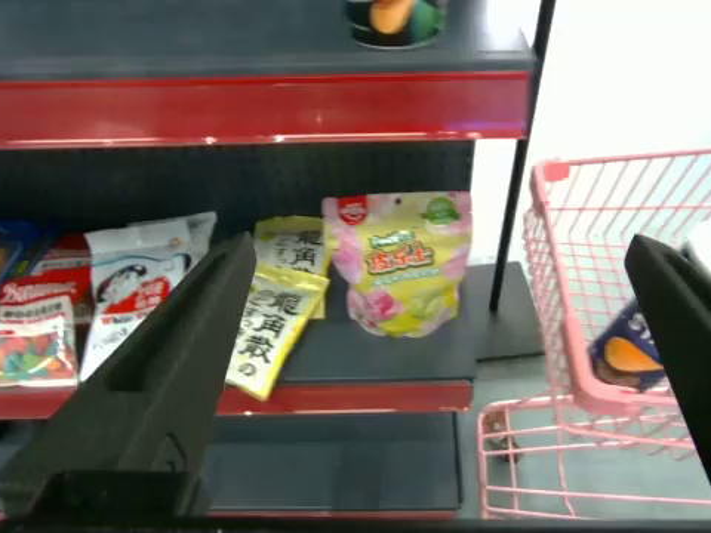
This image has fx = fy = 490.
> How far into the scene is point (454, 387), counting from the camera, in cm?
60.2
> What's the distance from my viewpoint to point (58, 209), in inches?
32.0
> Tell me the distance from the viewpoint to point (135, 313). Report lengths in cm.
67.1
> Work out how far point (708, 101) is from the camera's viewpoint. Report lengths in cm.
196.6
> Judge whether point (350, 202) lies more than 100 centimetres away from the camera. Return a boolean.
false
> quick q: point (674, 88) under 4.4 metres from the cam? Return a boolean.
true
